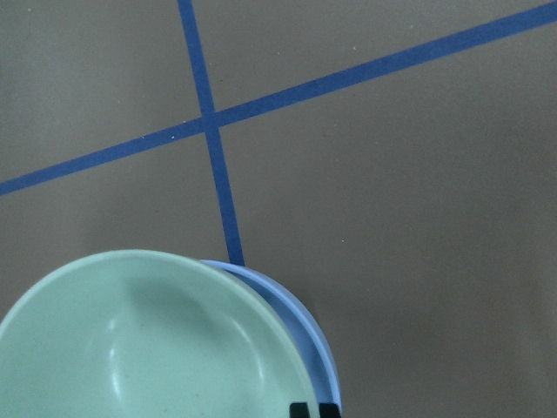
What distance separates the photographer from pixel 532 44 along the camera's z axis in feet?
0.662

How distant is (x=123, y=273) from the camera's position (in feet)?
0.590

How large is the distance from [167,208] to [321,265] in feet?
0.359

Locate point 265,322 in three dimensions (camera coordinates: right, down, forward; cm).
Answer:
(-0.6, 4.9, 17.0)

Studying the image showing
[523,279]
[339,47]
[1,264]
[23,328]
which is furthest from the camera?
[1,264]

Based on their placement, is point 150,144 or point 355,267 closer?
point 355,267

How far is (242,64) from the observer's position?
0.251 meters

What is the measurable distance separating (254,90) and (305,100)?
34 mm

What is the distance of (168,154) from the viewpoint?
268 mm

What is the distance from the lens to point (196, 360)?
0.189 meters

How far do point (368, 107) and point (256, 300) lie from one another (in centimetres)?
12.7

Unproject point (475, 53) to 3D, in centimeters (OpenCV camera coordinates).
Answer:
(10.3, -8.1, 21.0)

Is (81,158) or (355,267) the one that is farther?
(81,158)

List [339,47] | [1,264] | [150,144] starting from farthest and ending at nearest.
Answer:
1. [1,264]
2. [150,144]
3. [339,47]

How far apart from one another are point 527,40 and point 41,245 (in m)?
0.339

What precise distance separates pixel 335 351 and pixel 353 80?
0.156 metres

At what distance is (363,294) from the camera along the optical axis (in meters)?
0.227

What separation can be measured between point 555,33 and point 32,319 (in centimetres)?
28.0

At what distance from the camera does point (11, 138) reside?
311 millimetres

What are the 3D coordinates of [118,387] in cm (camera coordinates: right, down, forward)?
(-7.7, 8.7, 19.3)

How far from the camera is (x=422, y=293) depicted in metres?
0.217

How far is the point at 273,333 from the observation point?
16.9 cm

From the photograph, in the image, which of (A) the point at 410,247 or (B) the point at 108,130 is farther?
(B) the point at 108,130
